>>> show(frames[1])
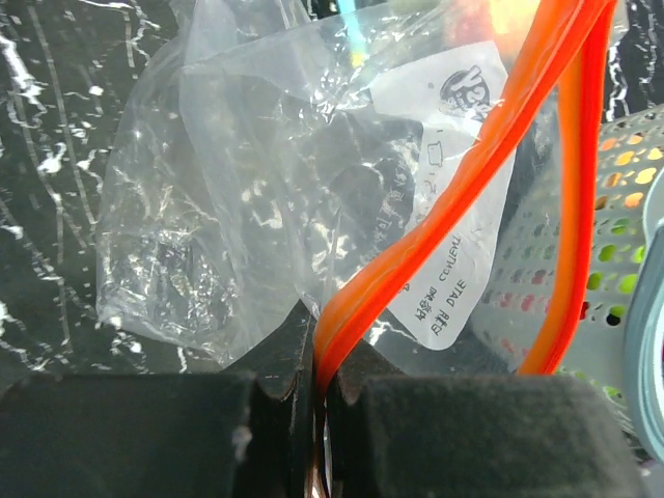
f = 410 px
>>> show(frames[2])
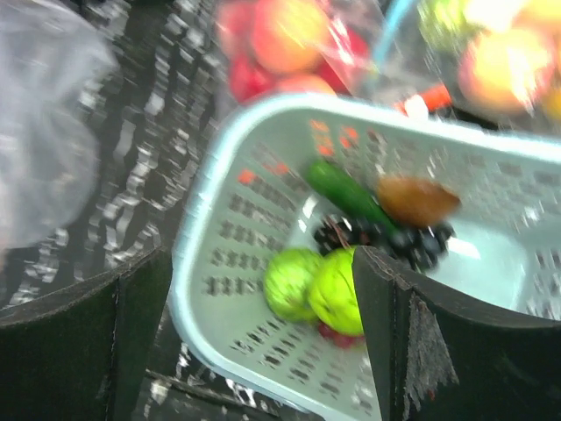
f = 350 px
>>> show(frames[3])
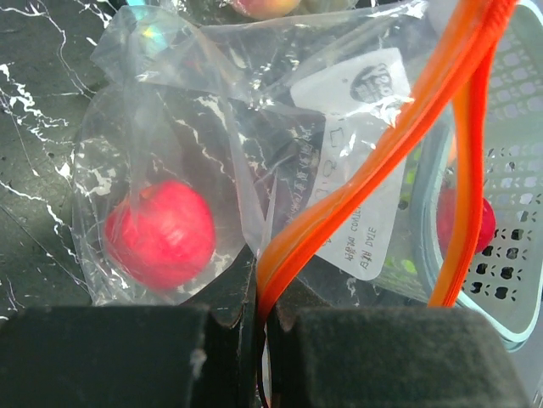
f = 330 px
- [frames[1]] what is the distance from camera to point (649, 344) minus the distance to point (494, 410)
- 18.0 cm
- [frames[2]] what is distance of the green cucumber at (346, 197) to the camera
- 32.3 cm
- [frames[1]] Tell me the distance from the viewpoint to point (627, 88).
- 44.9 cm
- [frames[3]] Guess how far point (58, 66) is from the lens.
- 25.7 cm
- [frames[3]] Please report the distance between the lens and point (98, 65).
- 27.3 cm
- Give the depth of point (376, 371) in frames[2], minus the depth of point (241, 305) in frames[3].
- 4.1 cm
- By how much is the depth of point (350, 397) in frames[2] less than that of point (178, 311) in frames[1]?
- 6.0 cm
